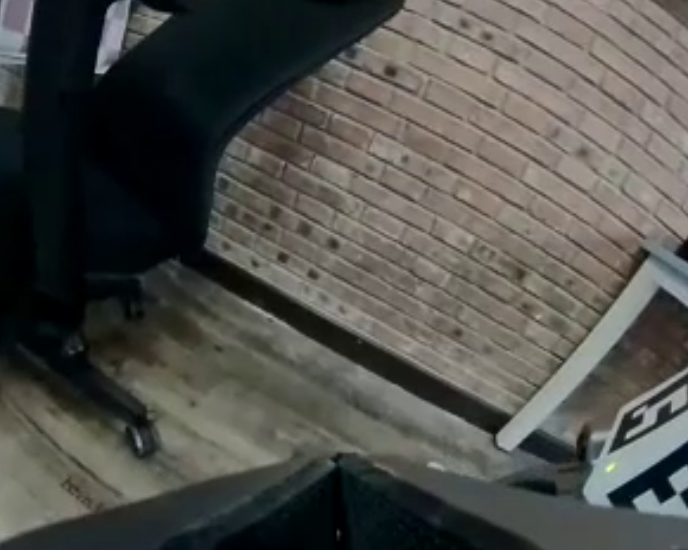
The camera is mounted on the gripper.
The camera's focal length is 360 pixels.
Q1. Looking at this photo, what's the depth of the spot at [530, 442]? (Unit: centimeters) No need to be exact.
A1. around 107cm

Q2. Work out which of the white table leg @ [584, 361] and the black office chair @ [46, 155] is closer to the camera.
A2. the black office chair

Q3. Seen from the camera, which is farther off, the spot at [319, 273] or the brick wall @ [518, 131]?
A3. the spot at [319, 273]

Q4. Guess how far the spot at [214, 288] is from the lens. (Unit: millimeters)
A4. around 1092mm

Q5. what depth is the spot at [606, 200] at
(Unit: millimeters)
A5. around 786mm

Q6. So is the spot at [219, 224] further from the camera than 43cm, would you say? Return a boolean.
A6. true

